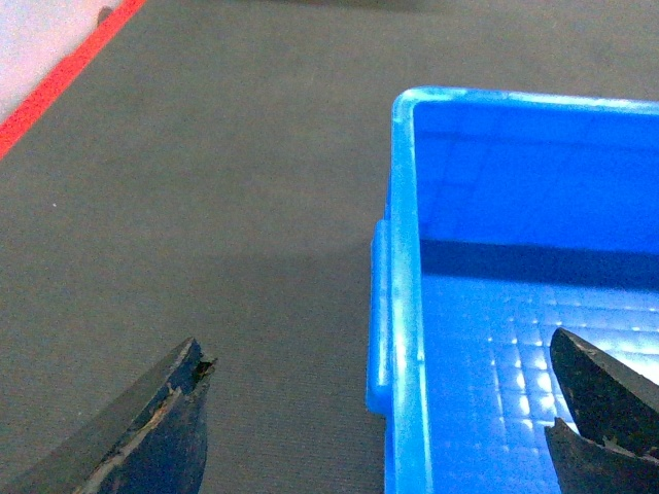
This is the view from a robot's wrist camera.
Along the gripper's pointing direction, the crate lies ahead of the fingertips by 28 cm.
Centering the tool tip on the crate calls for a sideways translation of 17 cm right.
